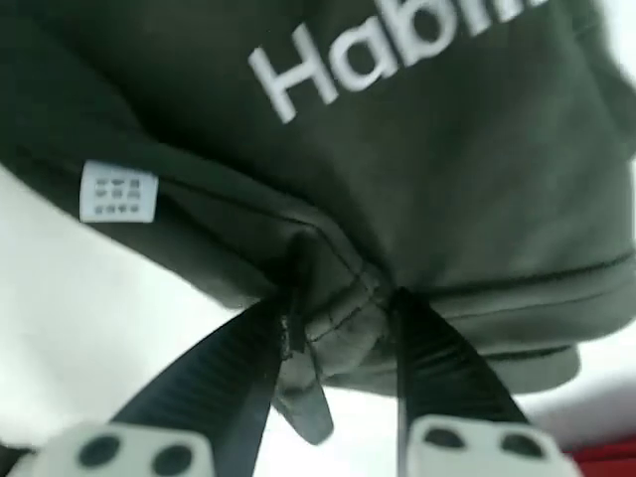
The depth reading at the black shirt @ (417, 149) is 12 cm.
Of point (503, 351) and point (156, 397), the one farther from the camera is point (503, 351).
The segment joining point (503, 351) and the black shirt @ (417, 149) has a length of 8 cm.
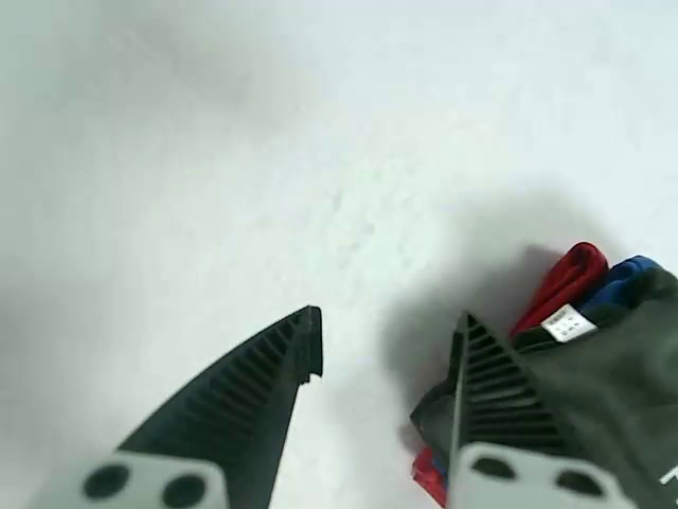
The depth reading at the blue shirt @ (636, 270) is 22 cm.
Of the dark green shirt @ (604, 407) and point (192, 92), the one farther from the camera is point (192, 92).
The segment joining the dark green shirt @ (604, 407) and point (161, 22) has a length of 27 cm.
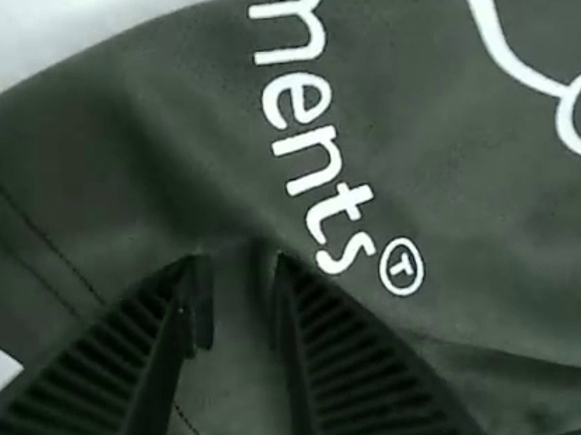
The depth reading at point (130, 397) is 9 cm.
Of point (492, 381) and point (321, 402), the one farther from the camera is point (492, 381).
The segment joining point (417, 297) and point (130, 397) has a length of 7 cm.
